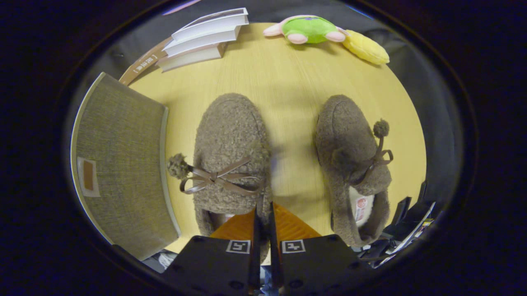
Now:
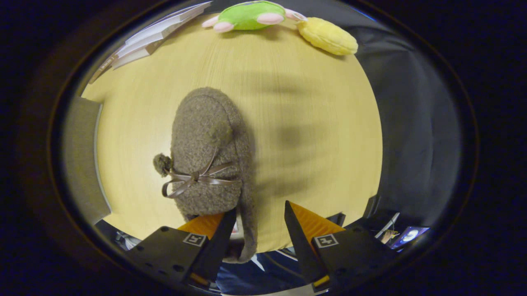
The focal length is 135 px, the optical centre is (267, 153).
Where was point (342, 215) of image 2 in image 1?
[409, 198]
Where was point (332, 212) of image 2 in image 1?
[404, 197]
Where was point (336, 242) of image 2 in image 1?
on the gripper
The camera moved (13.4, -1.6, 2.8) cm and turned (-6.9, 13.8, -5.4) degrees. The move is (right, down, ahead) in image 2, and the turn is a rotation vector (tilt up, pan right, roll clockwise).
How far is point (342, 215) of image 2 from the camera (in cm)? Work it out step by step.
In image 1: (409, 198)
Lens distortion: too large to triangulate
Estimated depth: about 22.8 cm
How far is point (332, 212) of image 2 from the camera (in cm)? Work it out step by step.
In image 1: (404, 197)
Lens distortion: too large to triangulate
Estimated depth: about 23.1 cm
